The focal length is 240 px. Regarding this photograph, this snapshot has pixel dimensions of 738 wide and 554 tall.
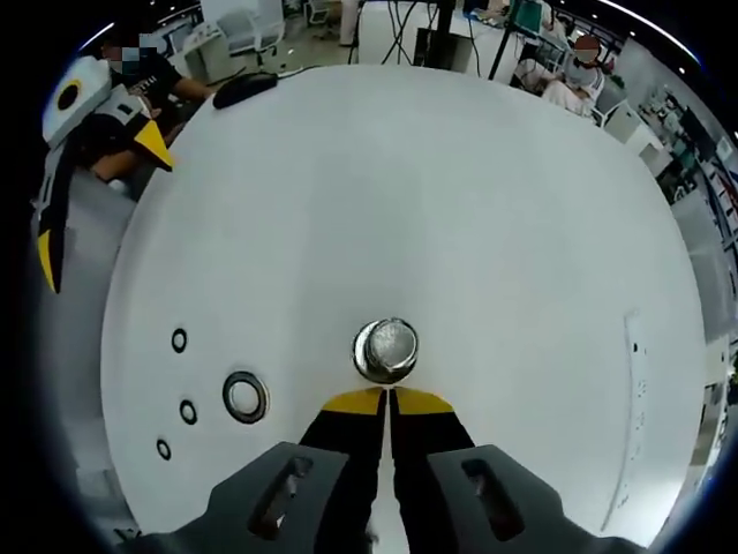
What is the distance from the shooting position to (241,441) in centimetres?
11.6

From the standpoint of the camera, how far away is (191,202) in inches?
7.13

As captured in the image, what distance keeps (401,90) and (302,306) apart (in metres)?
0.301

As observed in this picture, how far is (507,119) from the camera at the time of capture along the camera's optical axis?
24.5cm

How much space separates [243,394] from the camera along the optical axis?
12.8cm

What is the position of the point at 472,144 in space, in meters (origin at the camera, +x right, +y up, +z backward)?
(0.099, 0.143, -0.214)

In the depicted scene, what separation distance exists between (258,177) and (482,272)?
0.672ft

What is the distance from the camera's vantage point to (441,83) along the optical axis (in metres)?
0.271

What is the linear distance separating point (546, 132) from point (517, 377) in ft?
1.130

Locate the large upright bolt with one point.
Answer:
[386,350]

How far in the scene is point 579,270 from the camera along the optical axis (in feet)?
0.548

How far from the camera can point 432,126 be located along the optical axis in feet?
0.728

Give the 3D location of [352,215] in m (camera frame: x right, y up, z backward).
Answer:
(-0.019, 0.049, -0.175)

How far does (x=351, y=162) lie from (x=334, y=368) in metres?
0.167

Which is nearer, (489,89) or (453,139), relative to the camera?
(453,139)

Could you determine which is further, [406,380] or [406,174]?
[406,174]

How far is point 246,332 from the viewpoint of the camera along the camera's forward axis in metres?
0.143

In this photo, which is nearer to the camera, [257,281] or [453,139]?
[257,281]
